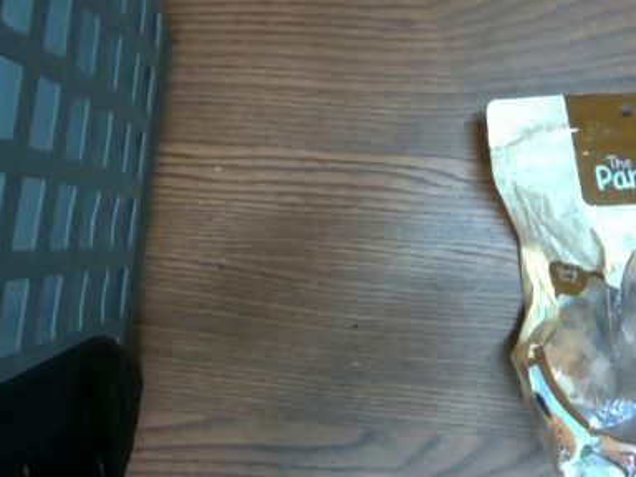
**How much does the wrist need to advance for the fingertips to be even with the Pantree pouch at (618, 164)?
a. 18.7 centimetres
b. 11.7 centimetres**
a.

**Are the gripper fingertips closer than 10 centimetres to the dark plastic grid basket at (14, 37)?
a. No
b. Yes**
a.

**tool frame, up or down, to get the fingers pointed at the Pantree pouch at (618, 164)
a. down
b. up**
a.

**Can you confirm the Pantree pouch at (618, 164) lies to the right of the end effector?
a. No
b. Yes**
b.

